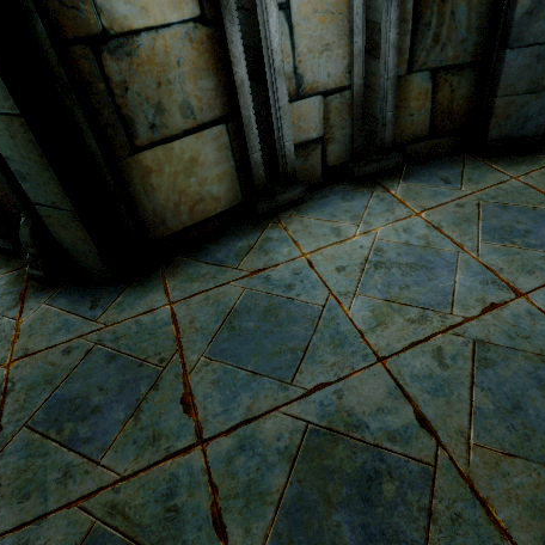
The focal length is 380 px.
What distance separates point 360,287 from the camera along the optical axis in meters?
2.36

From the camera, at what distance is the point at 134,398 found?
80.5 inches

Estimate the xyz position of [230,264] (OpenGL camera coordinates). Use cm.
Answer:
(-29, 7, -269)

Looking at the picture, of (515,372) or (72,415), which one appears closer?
(515,372)

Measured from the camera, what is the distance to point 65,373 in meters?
2.22

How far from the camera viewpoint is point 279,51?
7.71 feet

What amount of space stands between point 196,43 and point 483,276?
2.20 meters

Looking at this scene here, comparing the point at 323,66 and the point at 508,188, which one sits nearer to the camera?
the point at 323,66

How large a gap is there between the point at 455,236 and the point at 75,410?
8.20 ft

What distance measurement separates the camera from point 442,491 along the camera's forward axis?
1.54 meters

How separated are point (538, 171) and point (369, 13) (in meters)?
1.85

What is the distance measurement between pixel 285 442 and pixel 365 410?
0.39m

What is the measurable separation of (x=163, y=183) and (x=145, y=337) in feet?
3.21

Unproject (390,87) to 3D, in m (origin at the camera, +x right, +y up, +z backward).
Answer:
(0.91, 1.43, -2.79)

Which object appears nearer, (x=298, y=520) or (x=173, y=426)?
(x=298, y=520)

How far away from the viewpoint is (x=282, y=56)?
2380mm

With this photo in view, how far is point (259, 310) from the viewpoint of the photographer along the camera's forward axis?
2.35m

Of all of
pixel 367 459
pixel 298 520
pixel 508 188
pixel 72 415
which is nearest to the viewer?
pixel 298 520

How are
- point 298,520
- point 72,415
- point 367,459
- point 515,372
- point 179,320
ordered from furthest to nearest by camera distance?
point 179,320, point 72,415, point 515,372, point 367,459, point 298,520

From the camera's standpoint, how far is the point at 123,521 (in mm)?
1653

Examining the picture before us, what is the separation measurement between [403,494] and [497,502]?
1.13 feet

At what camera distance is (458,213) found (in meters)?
2.74

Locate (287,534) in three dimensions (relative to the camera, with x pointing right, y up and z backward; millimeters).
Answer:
(61, -975, -1530)
